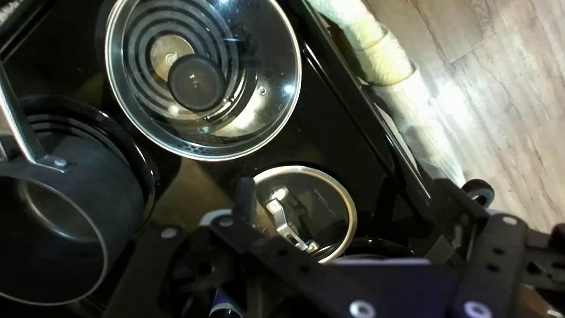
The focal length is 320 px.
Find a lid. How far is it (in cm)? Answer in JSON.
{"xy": [205, 66], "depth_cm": 28.7}
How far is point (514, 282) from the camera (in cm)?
8.1
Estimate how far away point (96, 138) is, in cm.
41.1
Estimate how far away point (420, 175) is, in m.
0.434
